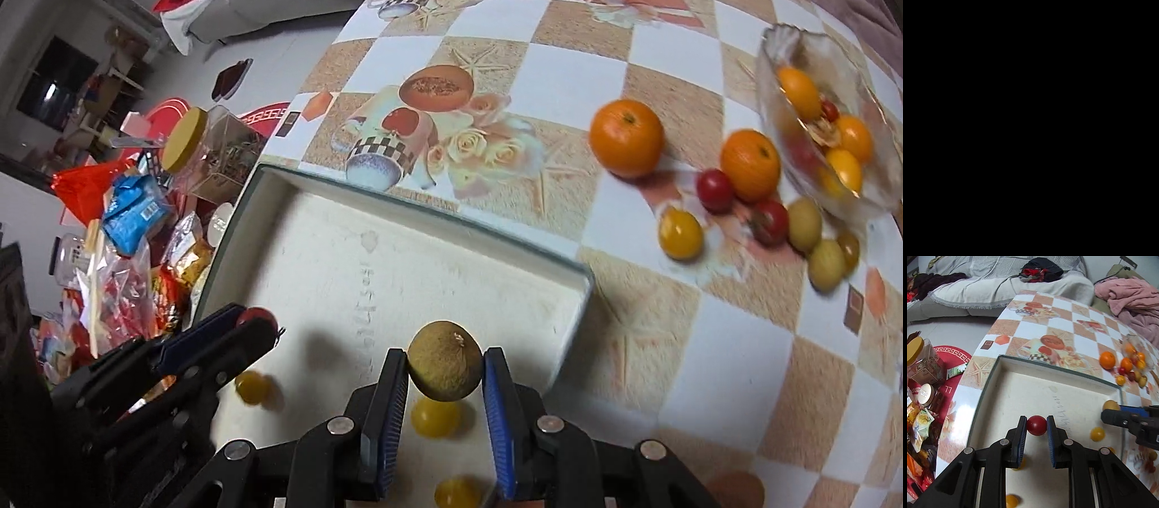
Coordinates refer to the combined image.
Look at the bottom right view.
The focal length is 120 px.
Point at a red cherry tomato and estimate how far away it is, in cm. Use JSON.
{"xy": [1036, 425], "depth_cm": 11.6}
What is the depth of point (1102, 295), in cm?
56.0
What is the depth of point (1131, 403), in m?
0.20
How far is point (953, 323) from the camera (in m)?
0.97
